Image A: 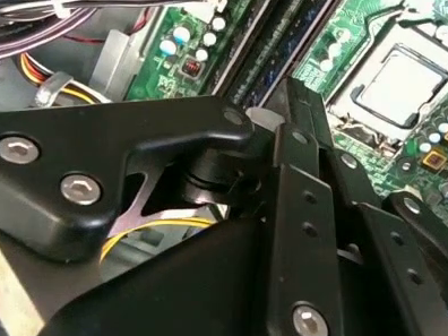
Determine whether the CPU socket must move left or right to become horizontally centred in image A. left
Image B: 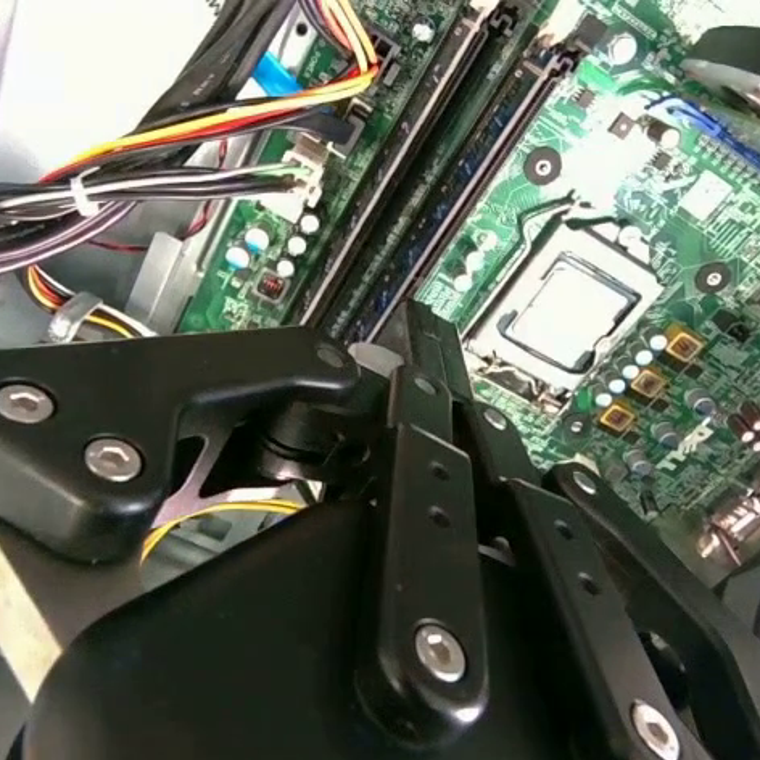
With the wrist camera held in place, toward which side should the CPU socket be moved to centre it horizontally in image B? left
